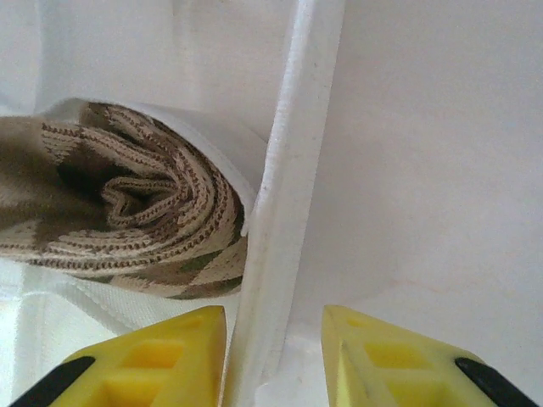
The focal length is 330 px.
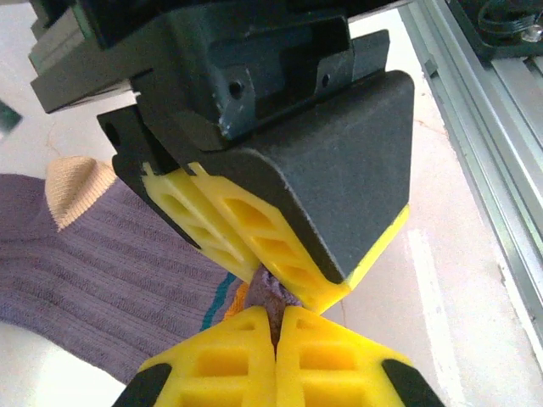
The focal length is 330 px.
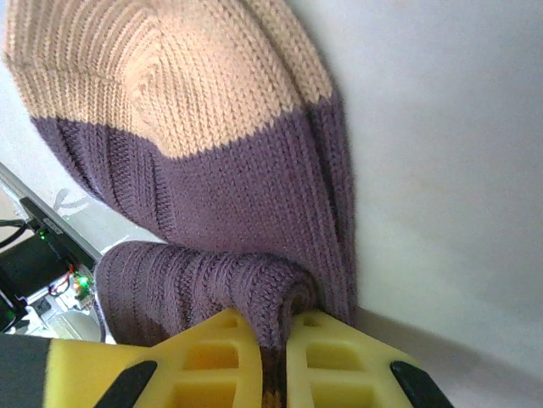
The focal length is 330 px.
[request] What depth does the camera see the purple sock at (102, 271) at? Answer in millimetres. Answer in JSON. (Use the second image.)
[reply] {"result_mm": 168}
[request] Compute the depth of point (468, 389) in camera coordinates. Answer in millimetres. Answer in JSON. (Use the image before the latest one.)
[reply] {"result_mm": 132}
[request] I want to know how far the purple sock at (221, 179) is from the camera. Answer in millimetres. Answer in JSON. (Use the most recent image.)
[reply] {"result_mm": 76}
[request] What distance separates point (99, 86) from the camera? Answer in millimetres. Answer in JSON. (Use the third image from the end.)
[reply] {"result_mm": 195}
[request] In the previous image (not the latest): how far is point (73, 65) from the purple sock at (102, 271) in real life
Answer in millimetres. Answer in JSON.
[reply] {"result_mm": 126}
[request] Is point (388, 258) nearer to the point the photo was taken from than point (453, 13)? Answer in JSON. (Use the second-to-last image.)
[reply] {"result": true}
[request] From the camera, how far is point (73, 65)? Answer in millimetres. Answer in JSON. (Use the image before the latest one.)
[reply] {"result_mm": 68}
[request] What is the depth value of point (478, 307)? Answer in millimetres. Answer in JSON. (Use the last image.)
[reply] {"result_mm": 62}
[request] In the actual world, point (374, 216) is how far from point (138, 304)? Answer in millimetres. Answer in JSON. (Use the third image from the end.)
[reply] {"result_mm": 148}
